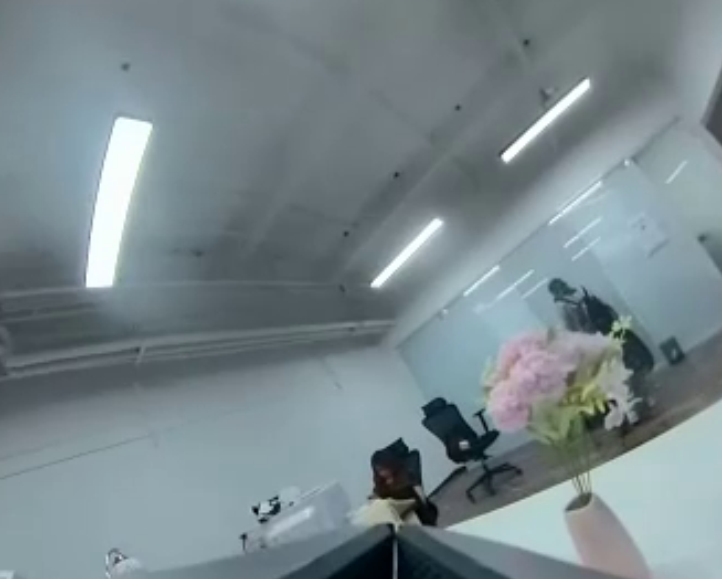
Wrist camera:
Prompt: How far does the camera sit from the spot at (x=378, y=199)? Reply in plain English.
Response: Looking through the camera, the spot at (x=378, y=199) is about 441.2 centimetres away.

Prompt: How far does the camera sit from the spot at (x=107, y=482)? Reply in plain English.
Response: Looking through the camera, the spot at (x=107, y=482) is about 219.4 centimetres away.

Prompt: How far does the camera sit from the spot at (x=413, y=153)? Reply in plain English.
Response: Looking through the camera, the spot at (x=413, y=153) is about 399.7 centimetres away.

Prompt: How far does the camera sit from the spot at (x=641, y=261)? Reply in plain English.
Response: Looking through the camera, the spot at (x=641, y=261) is about 327.9 centimetres away.

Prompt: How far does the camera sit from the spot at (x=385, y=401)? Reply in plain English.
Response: Looking through the camera, the spot at (x=385, y=401) is about 473.6 centimetres away.

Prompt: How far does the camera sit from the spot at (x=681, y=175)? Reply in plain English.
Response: Looking through the camera, the spot at (x=681, y=175) is about 302.7 centimetres away.

